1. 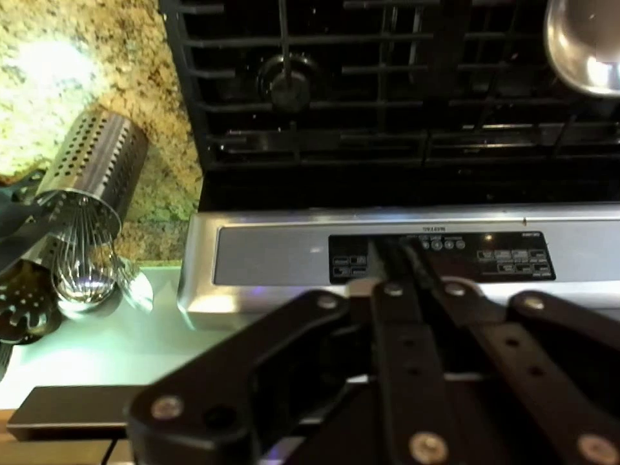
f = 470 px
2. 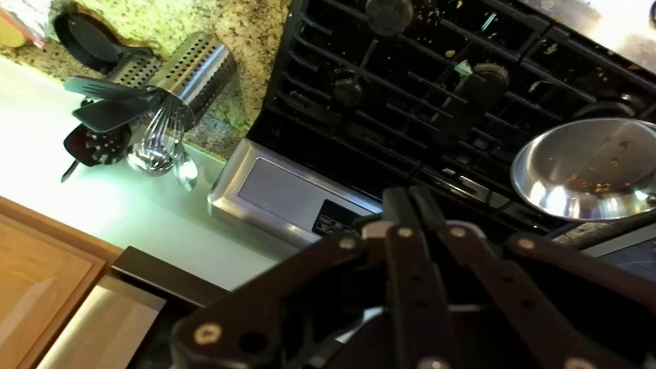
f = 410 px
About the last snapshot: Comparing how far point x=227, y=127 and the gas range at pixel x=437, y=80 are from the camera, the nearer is the gas range at pixel x=437, y=80.
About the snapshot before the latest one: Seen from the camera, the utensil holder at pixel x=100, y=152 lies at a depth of 70.0 centimetres.
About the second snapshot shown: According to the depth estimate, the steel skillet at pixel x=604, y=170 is 75.7 centimetres from the camera.
